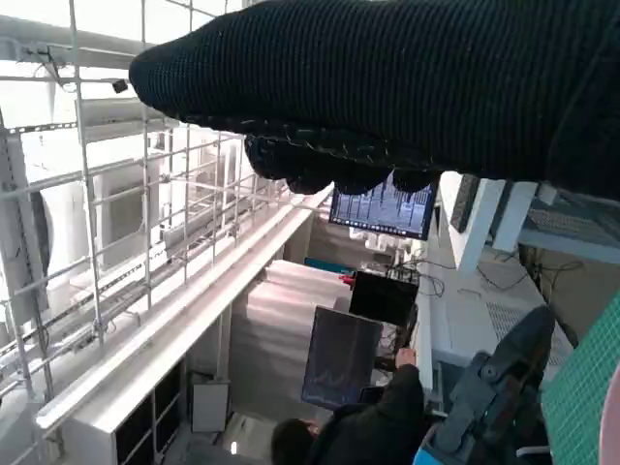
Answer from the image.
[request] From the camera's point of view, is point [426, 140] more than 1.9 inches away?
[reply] Yes.
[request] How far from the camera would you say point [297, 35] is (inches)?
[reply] 2.5 inches.
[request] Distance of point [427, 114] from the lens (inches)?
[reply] 2.4 inches.
